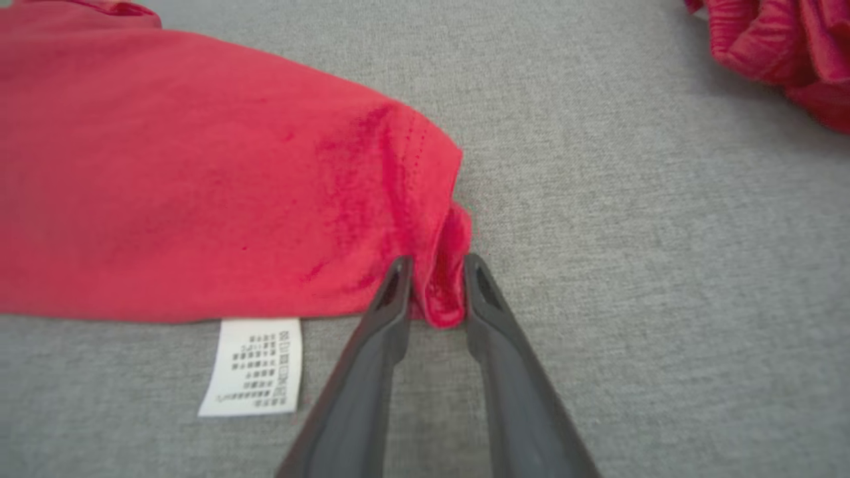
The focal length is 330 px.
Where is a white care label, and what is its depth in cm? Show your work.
Position in the image: (255, 366)
Opposite edges: (249, 319), (251, 415)
Size in pixels = √((251 − 249)² + (415 − 319)²) = 96 px
Real size ≈ 2.7 cm
Distance from the camera = focal length × real size / size in pixels = 330 × 2.7 / 96 = 9.3 cm
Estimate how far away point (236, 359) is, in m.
0.10
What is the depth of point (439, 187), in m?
0.10
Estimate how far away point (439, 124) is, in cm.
13.1
